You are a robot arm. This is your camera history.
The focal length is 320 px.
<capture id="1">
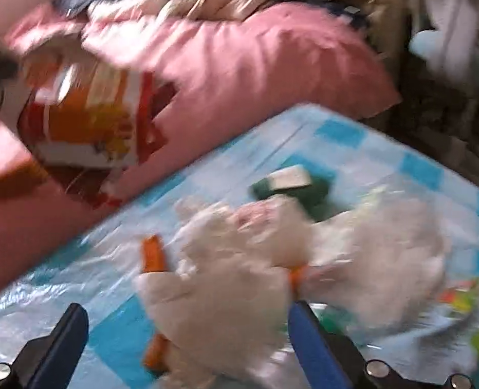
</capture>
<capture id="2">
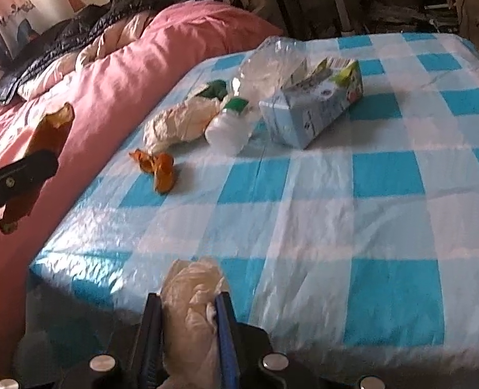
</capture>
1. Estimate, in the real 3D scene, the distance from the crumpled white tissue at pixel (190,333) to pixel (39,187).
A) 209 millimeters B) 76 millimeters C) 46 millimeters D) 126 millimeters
D)
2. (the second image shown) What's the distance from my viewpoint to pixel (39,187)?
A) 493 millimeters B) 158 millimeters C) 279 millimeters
B)
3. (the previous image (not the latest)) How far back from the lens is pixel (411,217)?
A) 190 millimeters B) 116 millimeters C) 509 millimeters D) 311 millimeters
A)
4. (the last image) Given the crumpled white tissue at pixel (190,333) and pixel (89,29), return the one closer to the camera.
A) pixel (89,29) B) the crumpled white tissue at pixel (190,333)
B)
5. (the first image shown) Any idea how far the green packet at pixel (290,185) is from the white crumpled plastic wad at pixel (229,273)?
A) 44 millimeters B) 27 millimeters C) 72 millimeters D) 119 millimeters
D)
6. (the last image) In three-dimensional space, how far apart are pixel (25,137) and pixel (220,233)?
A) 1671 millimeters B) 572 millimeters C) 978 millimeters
B)
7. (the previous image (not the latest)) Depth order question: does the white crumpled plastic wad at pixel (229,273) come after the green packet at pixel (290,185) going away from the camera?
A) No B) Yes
A)
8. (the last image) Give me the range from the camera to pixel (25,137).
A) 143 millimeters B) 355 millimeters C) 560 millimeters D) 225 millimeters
C)
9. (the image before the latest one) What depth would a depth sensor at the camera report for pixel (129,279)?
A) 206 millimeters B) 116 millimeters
A)
